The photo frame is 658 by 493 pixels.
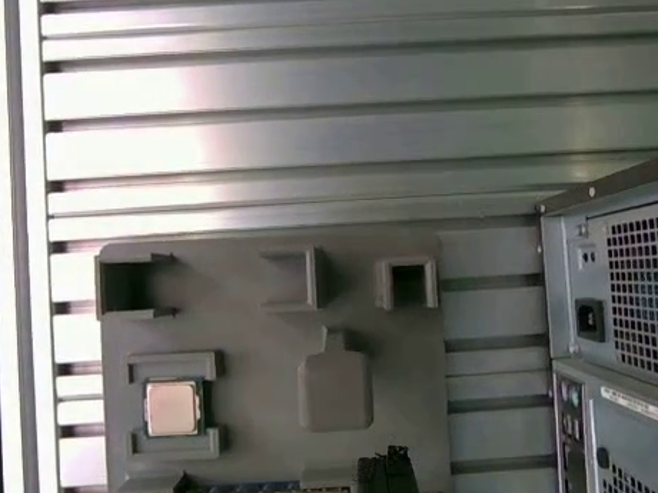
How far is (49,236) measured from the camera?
1.239ft

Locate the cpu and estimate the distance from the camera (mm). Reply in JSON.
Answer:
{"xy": [172, 406], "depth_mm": 348}

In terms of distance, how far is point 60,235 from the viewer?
0.377 metres

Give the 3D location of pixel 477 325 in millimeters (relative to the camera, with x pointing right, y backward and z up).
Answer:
(98, -367, -52)

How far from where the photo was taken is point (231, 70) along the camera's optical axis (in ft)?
1.246

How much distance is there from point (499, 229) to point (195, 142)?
0.209 meters

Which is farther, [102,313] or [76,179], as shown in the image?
[76,179]

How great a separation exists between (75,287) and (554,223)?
31.5cm

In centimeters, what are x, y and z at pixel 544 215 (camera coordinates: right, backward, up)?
(13.7, -35.4, 2.0)

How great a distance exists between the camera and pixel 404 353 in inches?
14.22

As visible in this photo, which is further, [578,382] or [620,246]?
[578,382]

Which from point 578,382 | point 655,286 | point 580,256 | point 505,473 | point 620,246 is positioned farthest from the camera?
point 505,473

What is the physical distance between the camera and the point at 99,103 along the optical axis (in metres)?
0.380

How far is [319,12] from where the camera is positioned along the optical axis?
1.248 feet

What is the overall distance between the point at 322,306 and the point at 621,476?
7.45 inches

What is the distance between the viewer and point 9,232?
37.6 cm

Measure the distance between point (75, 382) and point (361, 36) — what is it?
0.295 meters

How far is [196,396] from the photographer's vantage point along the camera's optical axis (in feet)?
1.146
